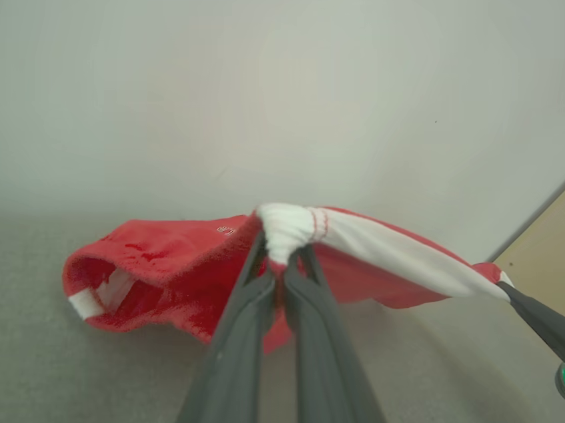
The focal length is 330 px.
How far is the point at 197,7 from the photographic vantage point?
34.5 cm

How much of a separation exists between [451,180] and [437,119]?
190mm

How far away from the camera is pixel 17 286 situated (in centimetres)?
21.8

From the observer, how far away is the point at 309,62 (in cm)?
43.8

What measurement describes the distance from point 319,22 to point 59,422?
46.4cm

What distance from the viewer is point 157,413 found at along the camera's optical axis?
18.9 cm

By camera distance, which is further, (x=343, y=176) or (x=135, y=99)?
(x=343, y=176)

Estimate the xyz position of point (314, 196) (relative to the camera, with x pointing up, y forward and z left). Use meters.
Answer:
(0.027, 0.577, -0.058)

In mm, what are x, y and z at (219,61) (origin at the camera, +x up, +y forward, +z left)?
(177, 386, 74)

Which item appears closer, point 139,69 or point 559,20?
point 139,69

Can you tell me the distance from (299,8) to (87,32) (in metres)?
0.236

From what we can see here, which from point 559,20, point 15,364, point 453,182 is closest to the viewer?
point 15,364

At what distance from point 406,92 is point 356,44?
13.9 cm

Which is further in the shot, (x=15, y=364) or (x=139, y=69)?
(x=139, y=69)

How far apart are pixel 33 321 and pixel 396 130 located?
0.569 m

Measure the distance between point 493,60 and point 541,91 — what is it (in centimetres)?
18.6

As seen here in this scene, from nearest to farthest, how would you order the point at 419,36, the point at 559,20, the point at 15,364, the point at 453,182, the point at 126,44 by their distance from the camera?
1. the point at 15,364
2. the point at 126,44
3. the point at 419,36
4. the point at 559,20
5. the point at 453,182

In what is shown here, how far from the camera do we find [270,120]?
0.460 metres

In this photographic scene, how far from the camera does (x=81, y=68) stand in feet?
1.073

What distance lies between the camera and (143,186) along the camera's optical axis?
42.6cm

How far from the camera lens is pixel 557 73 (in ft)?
2.128

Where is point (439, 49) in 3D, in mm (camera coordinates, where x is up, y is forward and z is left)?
(254, 514, -247)

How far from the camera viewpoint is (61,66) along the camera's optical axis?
318mm
